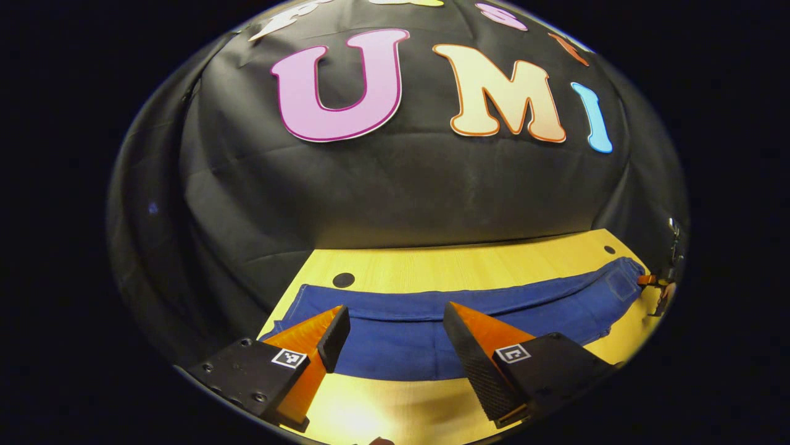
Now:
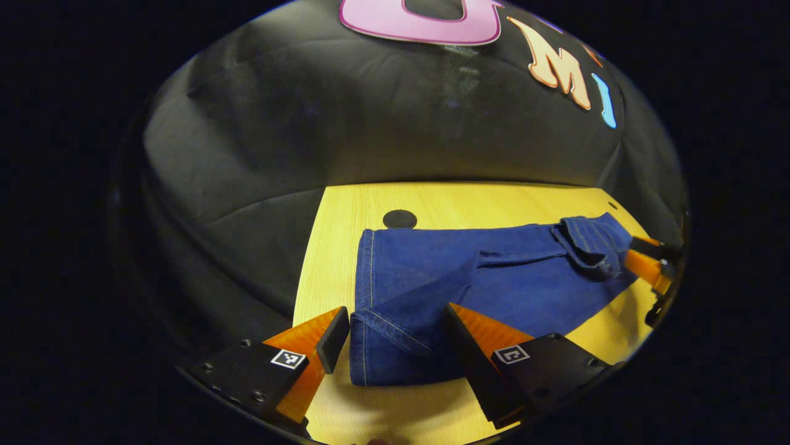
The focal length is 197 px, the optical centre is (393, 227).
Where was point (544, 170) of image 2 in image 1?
[512, 227]
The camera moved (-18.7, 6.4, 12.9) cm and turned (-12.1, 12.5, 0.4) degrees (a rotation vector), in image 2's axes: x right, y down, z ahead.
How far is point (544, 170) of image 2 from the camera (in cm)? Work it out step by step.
In image 1: (512, 227)
Lens distortion: too large to triangulate
Depth by eye ≈ 40.1 cm
